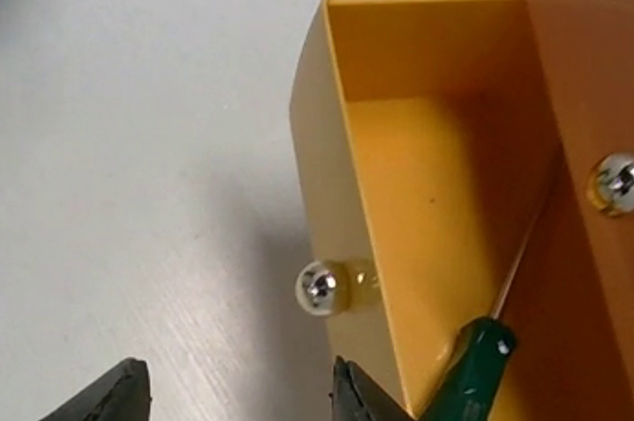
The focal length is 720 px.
Q: how far is the hand from the shiny knob @ <625, 185> at the finger tips
(Unit: metres) A rough figure will do. Reply in plain English.
A: Roughly 0.15 metres.
Q: Is the screwdriver @ <455, 416> to your left, gripper-wise?
A: nope
Q: How much more forward travel do the fingers need to be level with the screwdriver @ <455, 416>? (Unit: metres) A rough figure will do. Reply in plain English.
A: Something like 0.06 metres.
